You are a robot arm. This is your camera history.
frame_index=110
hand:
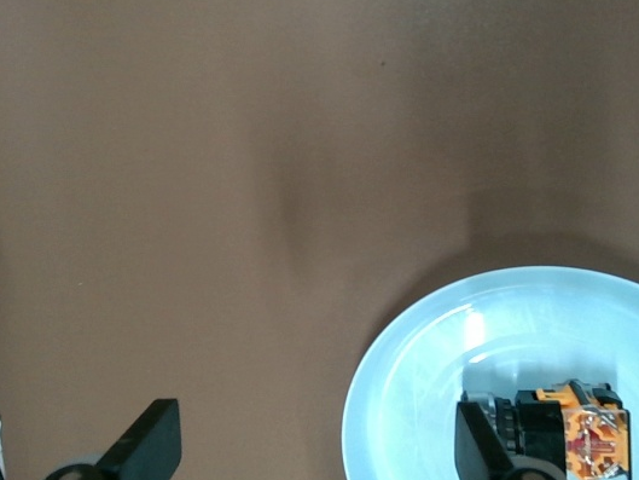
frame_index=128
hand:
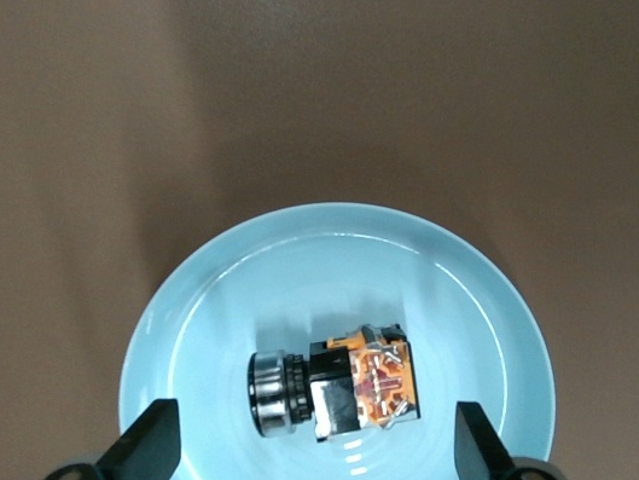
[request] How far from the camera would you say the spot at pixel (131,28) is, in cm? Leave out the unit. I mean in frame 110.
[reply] 26.2
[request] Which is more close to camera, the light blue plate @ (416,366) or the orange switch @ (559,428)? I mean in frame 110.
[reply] orange switch
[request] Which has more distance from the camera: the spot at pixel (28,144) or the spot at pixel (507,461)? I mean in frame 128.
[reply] spot at pixel (28,144)
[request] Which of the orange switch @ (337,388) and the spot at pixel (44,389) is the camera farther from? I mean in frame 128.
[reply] spot at pixel (44,389)
